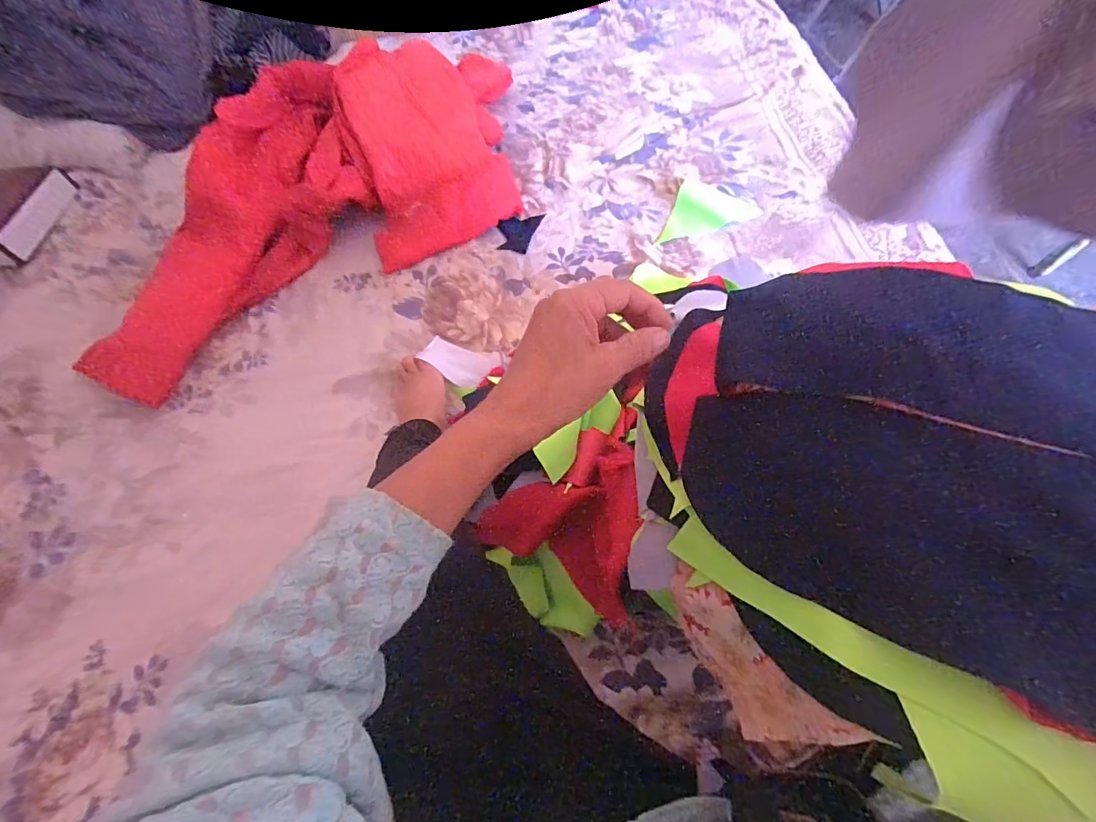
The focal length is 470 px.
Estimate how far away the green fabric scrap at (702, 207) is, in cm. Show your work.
Edges: (658, 236), (761, 213)
True span ≈ 18.7 cm
Span in pixels = sqrt((761 - 658)^2 + (236 - 213)^2) = 106 px
Distance = focal length * true span / span in pixels = 470 * 18.7 / 106 = 82.9 cm
